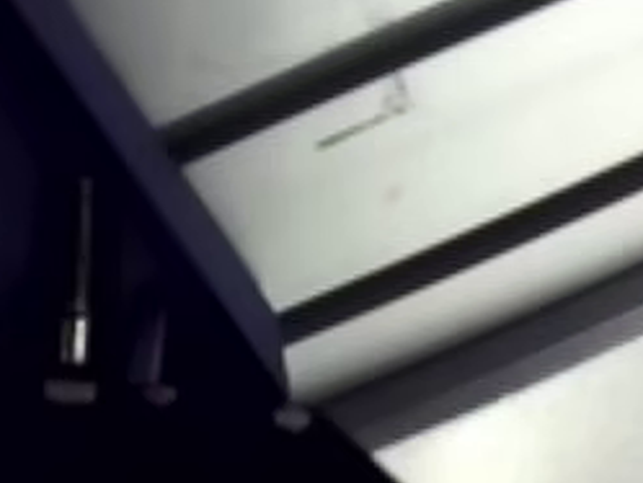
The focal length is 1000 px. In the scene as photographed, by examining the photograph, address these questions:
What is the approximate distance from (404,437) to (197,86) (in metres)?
0.092

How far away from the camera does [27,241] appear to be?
188mm

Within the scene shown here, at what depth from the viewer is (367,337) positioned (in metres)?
0.221

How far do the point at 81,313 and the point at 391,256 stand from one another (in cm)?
6.6

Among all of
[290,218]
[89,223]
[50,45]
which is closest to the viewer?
[50,45]

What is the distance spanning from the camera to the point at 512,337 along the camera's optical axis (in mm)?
226

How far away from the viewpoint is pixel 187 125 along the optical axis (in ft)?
0.633

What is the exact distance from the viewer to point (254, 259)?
205mm

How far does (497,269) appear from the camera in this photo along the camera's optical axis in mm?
218

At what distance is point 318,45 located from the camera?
0.184 meters

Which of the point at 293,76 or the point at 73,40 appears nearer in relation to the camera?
the point at 73,40

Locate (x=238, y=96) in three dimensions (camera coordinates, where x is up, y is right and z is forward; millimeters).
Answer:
(28, -16, 193)

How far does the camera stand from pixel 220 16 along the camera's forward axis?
0.585ft

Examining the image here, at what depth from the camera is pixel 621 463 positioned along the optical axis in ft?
0.787

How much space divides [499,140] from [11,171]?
0.319 feet

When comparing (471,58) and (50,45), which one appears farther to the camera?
(471,58)

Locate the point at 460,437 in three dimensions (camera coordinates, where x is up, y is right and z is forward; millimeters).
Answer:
(-45, 33, 226)

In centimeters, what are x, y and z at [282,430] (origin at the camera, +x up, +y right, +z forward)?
(-2.4, -0.5, 12.6)

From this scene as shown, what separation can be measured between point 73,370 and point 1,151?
0.046m

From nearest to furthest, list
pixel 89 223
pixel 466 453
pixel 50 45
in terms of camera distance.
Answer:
pixel 50 45 < pixel 89 223 < pixel 466 453

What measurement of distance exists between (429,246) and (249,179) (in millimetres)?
42

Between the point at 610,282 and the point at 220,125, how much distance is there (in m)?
0.098
